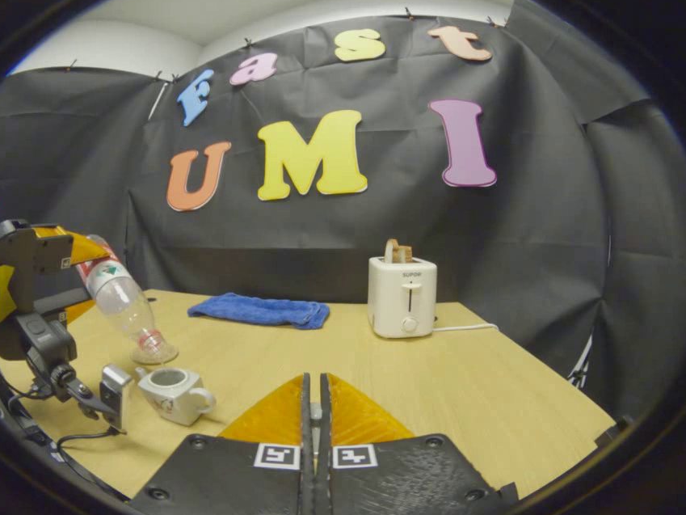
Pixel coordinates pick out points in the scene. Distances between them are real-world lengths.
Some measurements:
Euclidean distance the point at (x=507, y=404) to the point at (x=195, y=89):
65.8 in.
closer to camera (the point at (x=507, y=404) vs the point at (x=195, y=89)):
The point at (x=507, y=404).
spatial distance the point at (x=194, y=352) to the point at (x=232, y=418):
8.6 in.
the point at (x=536, y=218) or the point at (x=489, y=396) in front:
The point at (x=489, y=396).
the point at (x=194, y=352) depth (from camera):
14.9 in.
direct distance the point at (x=362, y=255)–the point at (x=489, y=396):
20.8 in.
nearest pick (the point at (x=232, y=418), the point at (x=362, y=255)):
The point at (x=232, y=418).
